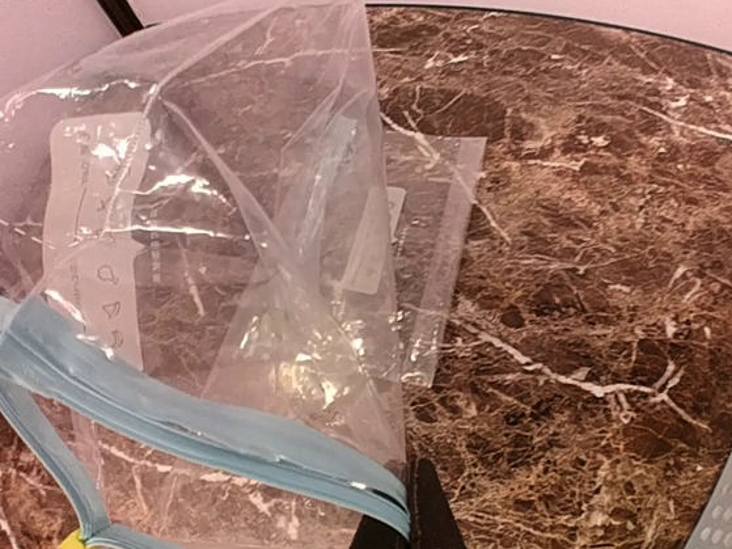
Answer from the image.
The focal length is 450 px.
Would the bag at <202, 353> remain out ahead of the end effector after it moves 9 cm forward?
yes
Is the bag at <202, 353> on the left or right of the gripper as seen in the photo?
left
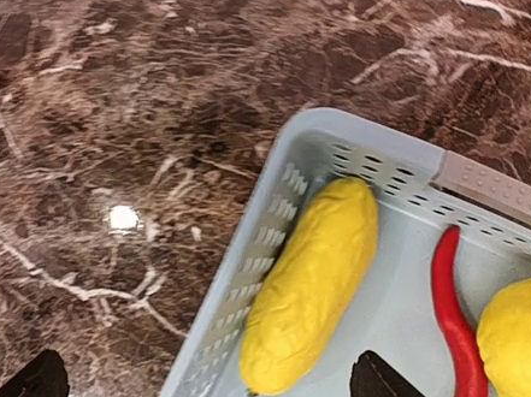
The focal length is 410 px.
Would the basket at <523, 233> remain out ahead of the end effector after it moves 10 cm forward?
no
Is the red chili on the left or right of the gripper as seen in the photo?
right
